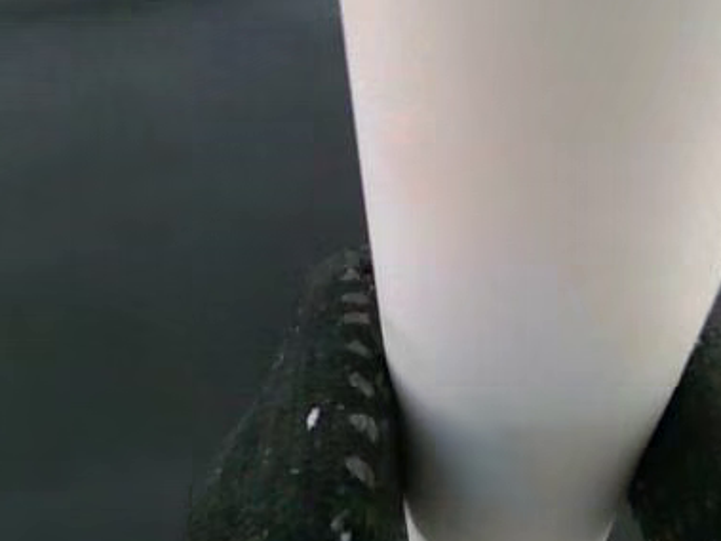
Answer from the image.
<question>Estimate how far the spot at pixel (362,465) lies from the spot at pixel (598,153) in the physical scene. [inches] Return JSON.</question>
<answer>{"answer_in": 1.2}</answer>
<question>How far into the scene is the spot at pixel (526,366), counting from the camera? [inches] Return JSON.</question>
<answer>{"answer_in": 2.4}</answer>
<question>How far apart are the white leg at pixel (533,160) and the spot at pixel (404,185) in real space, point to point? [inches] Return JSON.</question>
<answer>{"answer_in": 0.4}</answer>
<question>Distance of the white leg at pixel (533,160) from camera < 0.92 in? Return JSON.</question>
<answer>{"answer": false}</answer>
